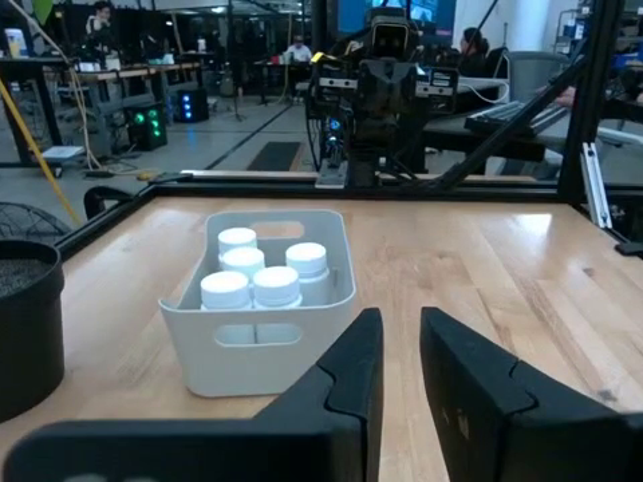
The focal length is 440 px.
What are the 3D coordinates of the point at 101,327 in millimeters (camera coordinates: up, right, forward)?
(-83, -211, 433)

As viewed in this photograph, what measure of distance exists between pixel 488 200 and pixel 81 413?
2.149 ft

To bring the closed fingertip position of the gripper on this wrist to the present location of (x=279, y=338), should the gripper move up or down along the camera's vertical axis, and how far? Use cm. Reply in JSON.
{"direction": "down", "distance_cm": 5.3}

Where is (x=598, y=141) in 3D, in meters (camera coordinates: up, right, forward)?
(0.166, 0.460, 0.683)

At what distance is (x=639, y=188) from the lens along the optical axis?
0.742 m

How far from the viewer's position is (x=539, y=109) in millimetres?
672

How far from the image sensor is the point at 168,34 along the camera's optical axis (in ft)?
13.850

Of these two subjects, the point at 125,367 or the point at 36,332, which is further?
the point at 125,367

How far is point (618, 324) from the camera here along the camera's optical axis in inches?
15.88

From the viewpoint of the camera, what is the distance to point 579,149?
687 millimetres

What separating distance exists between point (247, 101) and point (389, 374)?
493.8 centimetres

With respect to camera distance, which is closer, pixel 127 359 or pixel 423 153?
pixel 127 359

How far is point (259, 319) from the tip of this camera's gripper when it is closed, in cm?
21.3

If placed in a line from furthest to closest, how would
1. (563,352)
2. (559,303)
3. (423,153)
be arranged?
(423,153) → (559,303) → (563,352)

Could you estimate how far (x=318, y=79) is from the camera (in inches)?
22.27

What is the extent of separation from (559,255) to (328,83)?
1.241ft

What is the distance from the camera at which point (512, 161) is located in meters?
0.997

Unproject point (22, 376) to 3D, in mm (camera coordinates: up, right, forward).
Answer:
(-97, -211, 322)

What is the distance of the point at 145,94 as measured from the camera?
14.394 feet

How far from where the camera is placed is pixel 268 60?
4438 millimetres

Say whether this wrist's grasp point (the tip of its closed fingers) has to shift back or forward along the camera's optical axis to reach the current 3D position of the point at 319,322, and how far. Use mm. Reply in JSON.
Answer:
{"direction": "forward", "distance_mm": 205}

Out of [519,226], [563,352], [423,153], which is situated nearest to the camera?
[563,352]

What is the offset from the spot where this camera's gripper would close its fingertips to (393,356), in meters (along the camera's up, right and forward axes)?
(-0.082, 0.044, 0.269)

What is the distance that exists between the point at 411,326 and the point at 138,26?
4437 mm

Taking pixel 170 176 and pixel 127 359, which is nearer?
pixel 127 359

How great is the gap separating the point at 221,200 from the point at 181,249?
0.204m

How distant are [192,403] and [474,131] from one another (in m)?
0.886
